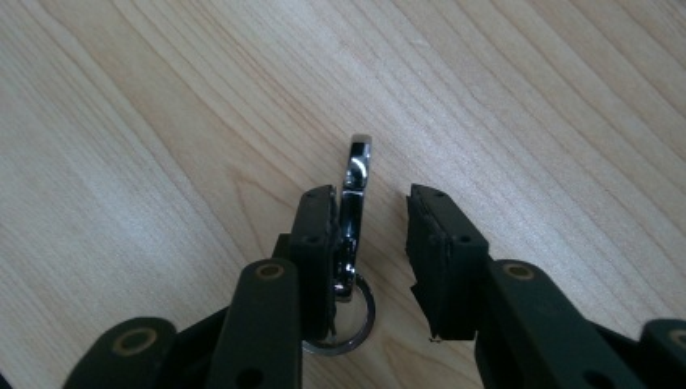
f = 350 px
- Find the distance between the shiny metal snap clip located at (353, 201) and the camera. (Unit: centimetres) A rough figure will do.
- 8 cm or so.
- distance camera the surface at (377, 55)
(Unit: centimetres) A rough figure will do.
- Roughly 12 cm from the viewpoint.
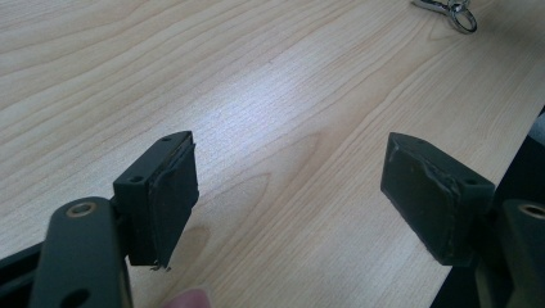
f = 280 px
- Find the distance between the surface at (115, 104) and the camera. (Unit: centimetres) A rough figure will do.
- 14 cm or so.
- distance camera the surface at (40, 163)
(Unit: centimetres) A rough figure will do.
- Roughly 12 cm from the viewpoint.
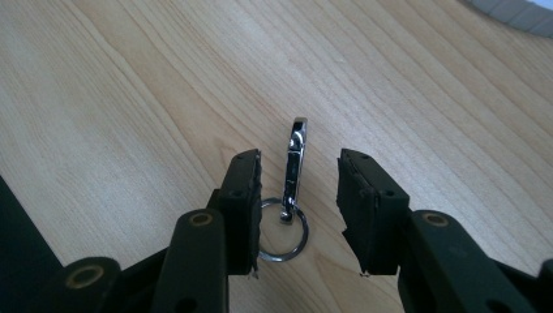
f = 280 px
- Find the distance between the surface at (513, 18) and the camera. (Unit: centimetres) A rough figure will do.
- 14 cm or so.
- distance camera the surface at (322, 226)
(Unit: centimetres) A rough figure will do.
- Roughly 14 cm from the viewpoint.
